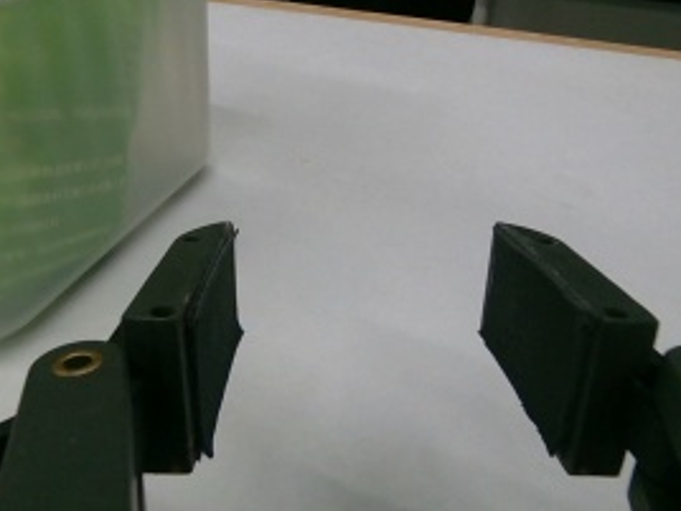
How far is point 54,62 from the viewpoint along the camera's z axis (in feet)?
0.435

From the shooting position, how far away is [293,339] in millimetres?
163

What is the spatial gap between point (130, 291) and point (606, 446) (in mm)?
143

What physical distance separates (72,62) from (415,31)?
276 mm

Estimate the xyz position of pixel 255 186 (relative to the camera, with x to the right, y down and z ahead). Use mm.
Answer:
(-35, -28, 223)

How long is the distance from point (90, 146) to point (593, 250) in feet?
0.556

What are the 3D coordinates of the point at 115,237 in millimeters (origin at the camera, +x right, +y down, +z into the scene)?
(-75, -6, 181)

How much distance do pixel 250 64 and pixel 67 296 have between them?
0.195 m

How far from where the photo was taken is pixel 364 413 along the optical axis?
145 mm

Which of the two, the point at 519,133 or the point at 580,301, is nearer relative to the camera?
the point at 580,301

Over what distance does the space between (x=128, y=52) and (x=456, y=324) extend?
126 mm

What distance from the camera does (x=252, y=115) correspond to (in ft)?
0.887

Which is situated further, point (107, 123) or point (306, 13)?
point (306, 13)

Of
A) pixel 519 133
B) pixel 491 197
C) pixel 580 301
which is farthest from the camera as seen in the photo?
pixel 519 133

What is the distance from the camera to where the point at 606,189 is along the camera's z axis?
229mm

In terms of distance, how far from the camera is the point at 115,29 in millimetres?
149

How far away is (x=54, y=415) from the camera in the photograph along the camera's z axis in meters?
0.059

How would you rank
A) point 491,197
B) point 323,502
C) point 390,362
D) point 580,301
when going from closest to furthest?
point 580,301
point 323,502
point 390,362
point 491,197

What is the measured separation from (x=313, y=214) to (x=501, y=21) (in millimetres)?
1520

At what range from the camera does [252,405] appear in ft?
0.478

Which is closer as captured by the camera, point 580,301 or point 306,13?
point 580,301

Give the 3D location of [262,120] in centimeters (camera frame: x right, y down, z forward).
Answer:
(-3.8, -6.5, 26.6)

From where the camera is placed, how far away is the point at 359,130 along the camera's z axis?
26.1 centimetres
